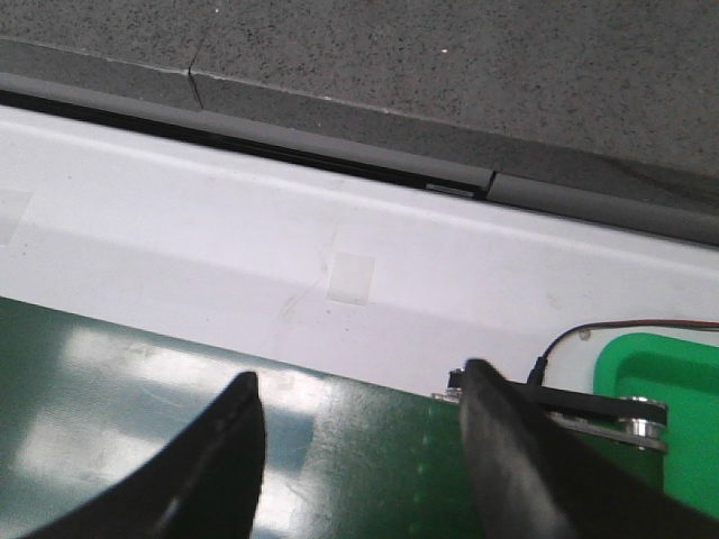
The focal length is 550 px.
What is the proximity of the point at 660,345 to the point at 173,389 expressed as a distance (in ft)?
0.973

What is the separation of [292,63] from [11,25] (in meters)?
0.191

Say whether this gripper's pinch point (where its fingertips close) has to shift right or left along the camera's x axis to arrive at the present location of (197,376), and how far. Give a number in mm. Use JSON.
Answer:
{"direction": "left", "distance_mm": 93}

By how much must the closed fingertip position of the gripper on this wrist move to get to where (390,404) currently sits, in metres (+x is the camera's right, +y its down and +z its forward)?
(0.014, 0.049, 0.184)

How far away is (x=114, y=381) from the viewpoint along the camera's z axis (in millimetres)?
305

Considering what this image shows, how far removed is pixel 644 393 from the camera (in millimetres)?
365

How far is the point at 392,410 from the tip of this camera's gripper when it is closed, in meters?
0.191

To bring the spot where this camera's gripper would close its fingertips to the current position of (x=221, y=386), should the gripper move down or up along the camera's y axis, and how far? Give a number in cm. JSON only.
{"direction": "down", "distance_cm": 3.9}

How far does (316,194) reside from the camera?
0.429 meters

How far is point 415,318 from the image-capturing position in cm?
38.5

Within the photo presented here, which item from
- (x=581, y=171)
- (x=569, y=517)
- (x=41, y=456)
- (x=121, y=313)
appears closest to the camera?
(x=569, y=517)

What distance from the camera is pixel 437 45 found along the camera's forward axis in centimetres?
37.4

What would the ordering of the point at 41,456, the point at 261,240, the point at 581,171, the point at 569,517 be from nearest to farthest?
the point at 569,517 → the point at 41,456 → the point at 581,171 → the point at 261,240

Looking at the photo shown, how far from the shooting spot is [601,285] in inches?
15.72

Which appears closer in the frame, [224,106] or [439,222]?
[224,106]

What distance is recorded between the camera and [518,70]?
14.45 inches

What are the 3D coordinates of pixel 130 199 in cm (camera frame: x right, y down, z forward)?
(-17.7, -4.5, 42.1)

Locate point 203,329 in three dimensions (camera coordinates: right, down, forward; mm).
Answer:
(-109, 49, 376)

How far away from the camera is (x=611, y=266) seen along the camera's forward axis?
0.407 metres

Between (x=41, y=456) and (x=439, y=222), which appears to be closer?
(x=41, y=456)

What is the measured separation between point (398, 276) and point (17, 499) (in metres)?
0.258

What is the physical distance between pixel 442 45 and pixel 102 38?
225mm

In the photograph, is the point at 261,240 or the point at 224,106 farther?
the point at 261,240

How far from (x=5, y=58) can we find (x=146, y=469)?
409 mm

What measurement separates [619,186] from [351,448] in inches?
9.36

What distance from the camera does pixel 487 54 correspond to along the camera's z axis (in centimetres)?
37.2

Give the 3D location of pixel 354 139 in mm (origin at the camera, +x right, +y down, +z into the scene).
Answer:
(-6, -82, 381)
